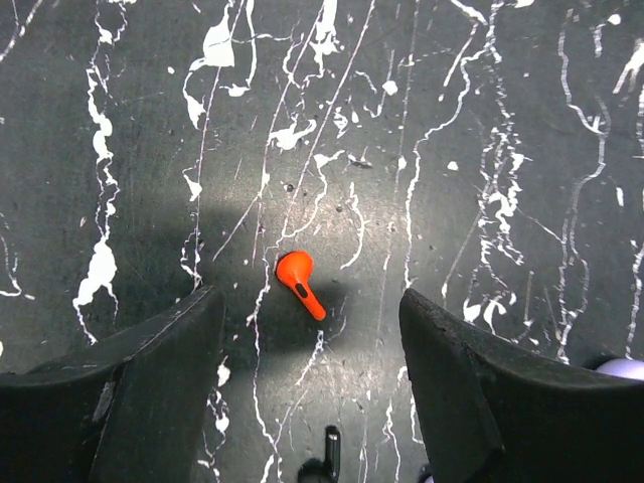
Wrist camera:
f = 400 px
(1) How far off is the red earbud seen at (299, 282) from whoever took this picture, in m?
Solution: 0.17 m
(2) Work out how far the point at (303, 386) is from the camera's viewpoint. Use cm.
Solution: 18 cm
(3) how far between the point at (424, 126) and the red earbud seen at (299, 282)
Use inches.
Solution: 4 in
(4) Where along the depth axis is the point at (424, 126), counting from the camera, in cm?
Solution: 19 cm
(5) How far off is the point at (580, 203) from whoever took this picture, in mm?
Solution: 209 mm
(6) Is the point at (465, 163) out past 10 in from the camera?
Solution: No
